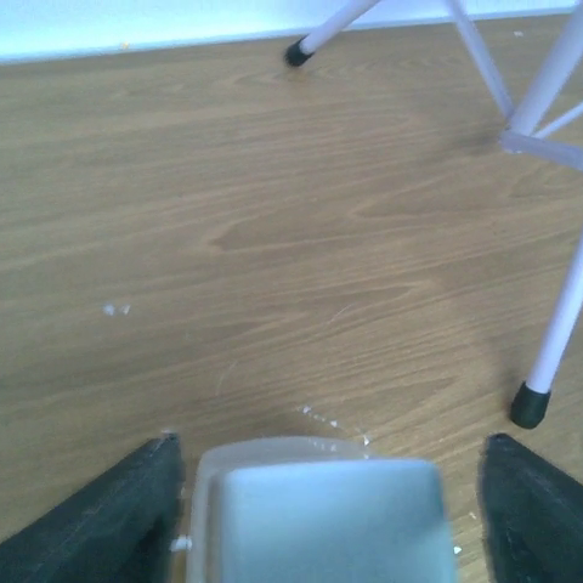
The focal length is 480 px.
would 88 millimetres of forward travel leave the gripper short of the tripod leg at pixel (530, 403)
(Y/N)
Y.
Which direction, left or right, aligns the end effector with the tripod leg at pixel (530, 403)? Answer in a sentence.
The answer is right.
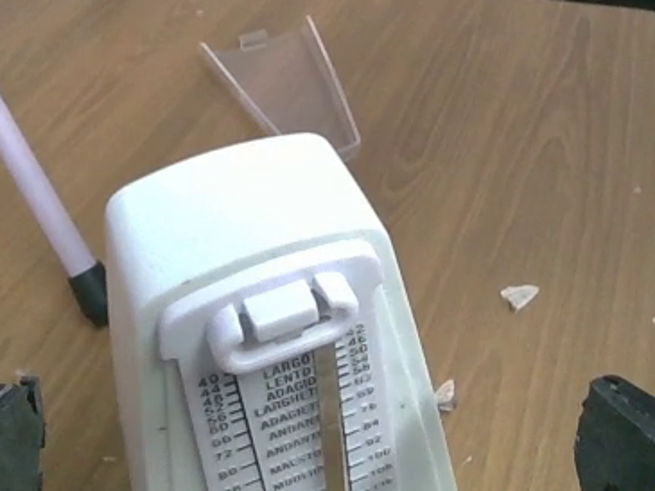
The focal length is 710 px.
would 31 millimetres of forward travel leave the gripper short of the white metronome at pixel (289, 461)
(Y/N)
N.
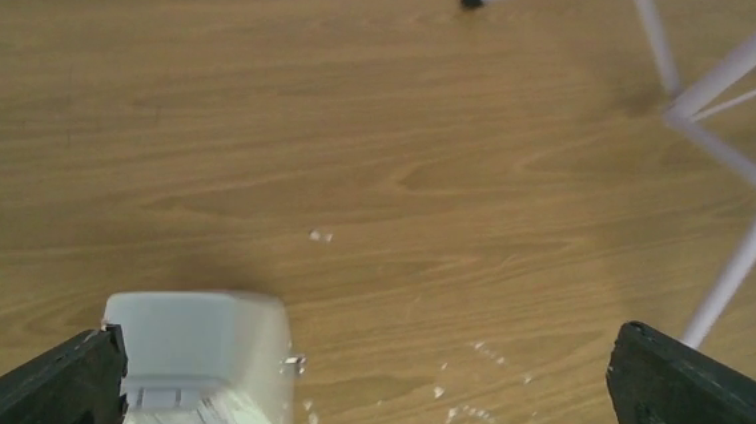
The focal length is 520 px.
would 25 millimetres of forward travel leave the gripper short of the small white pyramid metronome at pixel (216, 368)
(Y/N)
Y.
